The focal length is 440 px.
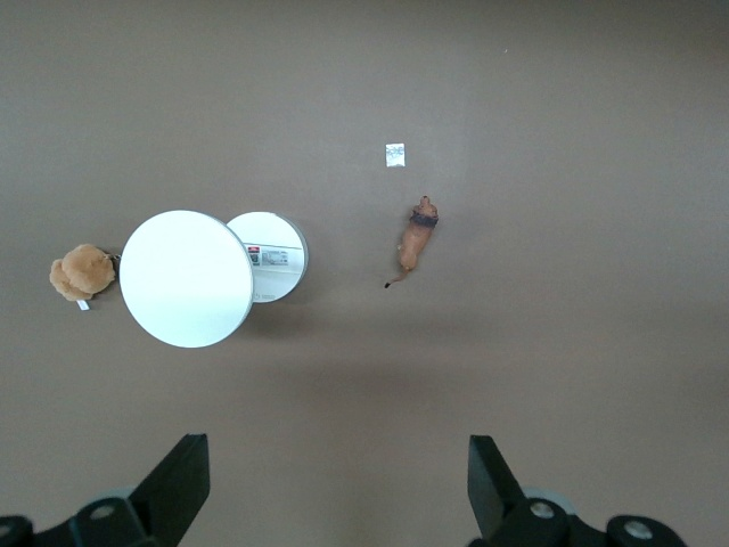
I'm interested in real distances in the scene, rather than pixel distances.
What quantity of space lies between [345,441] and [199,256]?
1.265 ft

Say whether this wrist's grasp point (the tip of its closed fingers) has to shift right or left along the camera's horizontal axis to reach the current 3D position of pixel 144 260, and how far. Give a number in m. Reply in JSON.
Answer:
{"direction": "left", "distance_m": 0.178}

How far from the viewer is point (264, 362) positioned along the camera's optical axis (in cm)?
62.1

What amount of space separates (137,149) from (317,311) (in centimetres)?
32.1

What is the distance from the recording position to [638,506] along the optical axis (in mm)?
650

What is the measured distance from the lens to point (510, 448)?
2.091 ft

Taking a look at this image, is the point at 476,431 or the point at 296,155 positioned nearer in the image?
the point at 296,155

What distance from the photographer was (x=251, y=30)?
559 millimetres

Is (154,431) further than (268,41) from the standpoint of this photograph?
Yes

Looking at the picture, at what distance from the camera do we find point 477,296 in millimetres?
607

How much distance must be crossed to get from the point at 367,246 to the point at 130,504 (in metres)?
0.504

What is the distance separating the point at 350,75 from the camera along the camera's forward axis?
0.567m

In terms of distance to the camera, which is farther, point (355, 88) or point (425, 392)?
point (425, 392)

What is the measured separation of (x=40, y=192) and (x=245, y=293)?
0.422m

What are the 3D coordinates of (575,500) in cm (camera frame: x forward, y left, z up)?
(64.9, -30.8, -33.0)

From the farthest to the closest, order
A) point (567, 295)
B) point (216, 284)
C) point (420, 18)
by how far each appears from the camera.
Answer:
point (567, 295), point (420, 18), point (216, 284)

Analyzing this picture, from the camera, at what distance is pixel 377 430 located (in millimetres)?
634

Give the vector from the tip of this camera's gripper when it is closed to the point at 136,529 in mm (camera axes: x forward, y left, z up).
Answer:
(-69, 40, 8)

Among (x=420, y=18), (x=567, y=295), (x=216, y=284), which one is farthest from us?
(x=567, y=295)

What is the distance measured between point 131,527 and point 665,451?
0.755m

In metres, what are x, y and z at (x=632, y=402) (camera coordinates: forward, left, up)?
(0.628, -0.380, -0.178)

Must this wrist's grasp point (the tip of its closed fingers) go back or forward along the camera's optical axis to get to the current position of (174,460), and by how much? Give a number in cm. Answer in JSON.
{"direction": "back", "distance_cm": 3.5}

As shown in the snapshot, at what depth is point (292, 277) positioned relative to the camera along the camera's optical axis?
576 millimetres

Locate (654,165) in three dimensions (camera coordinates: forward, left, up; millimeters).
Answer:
(582, -381, 150)

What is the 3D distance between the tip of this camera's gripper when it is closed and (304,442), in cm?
51.1

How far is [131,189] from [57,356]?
262 millimetres

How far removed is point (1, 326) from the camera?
2.013ft
